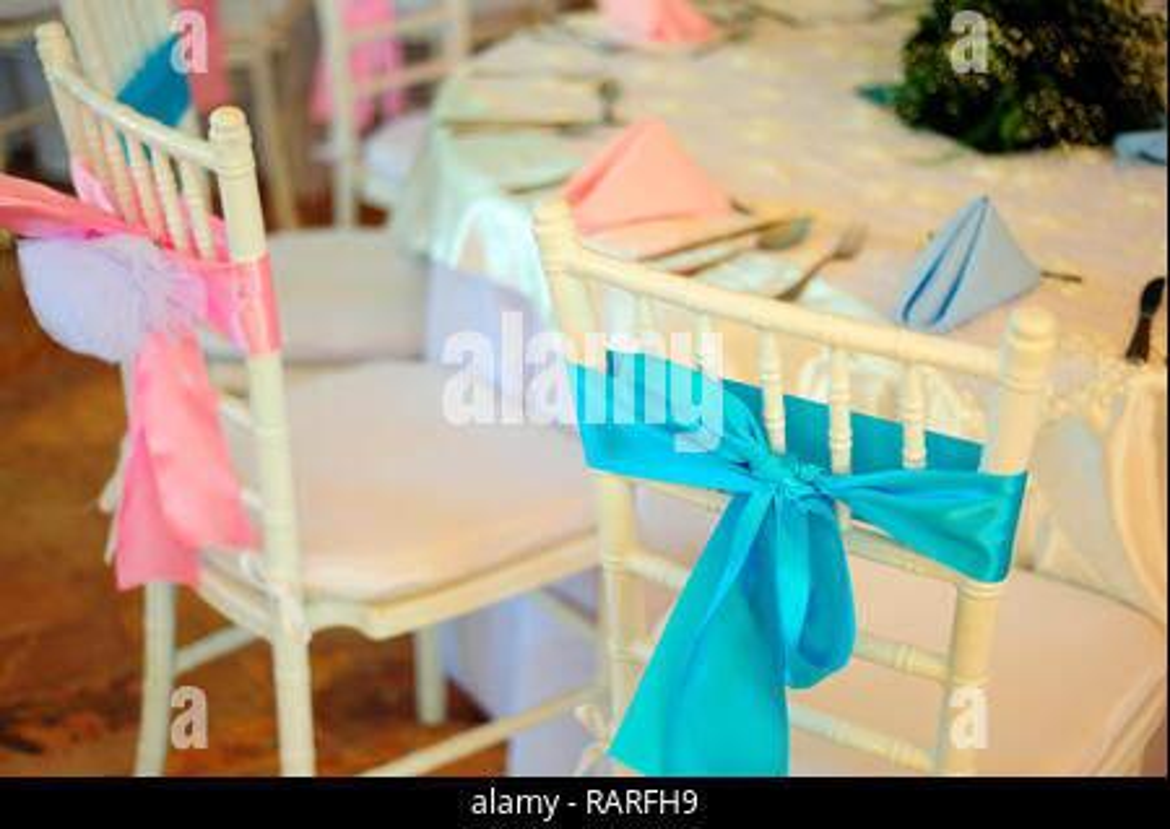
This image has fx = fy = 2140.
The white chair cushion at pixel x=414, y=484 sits 2.29 m from the camera.
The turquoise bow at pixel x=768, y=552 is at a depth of 1.80 m.
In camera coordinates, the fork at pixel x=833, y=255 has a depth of 2.22 m.
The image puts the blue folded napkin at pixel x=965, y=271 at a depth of 2.07 m.
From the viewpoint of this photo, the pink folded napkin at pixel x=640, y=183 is 2.26 m away.
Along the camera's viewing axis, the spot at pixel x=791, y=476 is 1.77 m out.
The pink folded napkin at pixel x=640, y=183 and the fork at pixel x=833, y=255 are 0.22 m apart.
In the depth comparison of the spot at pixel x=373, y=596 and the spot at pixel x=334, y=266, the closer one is the spot at pixel x=373, y=596.
